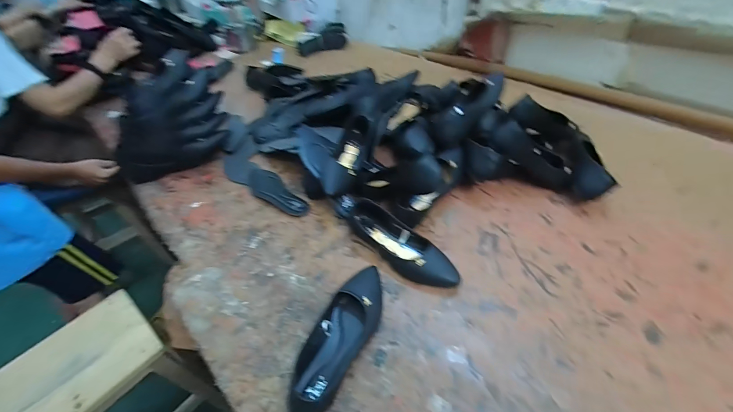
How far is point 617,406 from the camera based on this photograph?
16.62 inches

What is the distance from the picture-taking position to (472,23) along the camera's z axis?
1114mm

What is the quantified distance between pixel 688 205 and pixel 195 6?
2.81 m

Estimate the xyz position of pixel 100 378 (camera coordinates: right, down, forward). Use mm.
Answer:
(-584, 379, 693)

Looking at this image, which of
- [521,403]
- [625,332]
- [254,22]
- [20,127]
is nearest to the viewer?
[521,403]

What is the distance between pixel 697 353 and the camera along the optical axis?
473 millimetres

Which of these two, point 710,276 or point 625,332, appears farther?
point 710,276

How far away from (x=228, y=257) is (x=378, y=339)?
1.112ft

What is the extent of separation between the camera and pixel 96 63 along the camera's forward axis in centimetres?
110.4

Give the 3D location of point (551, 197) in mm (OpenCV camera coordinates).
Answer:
(415, -19, 706)

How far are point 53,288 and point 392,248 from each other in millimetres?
1012

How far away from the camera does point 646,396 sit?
43.1cm

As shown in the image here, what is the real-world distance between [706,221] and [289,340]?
0.85m

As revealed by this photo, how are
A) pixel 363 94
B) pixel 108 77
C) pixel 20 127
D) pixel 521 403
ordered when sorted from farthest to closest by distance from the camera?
pixel 108 77, pixel 20 127, pixel 363 94, pixel 521 403

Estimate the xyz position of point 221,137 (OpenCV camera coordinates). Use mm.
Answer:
(-423, -201, 923)

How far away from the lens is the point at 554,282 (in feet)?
1.83

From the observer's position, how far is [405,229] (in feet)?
2.03

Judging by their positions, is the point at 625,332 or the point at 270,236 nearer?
the point at 625,332

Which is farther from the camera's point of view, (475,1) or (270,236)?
(475,1)

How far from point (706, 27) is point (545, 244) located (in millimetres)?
657

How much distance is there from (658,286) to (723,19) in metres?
0.71

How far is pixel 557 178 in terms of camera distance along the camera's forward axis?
672 mm

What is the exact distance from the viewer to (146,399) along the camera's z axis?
1.09 meters
